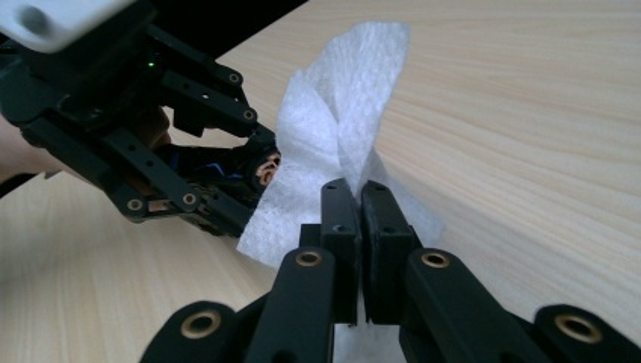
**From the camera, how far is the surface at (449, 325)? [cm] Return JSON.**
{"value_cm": 5}

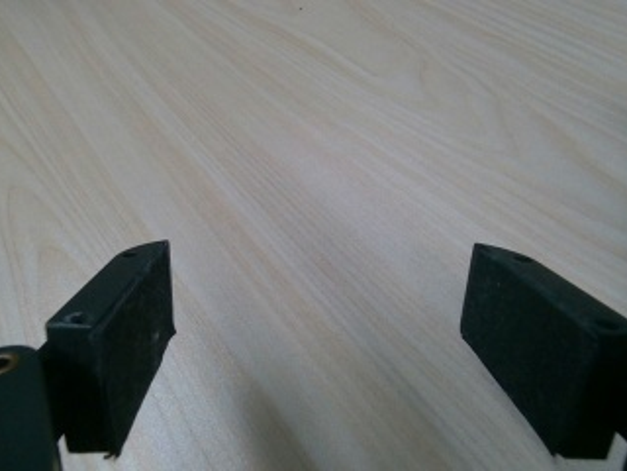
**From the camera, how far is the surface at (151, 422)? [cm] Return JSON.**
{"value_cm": 12}

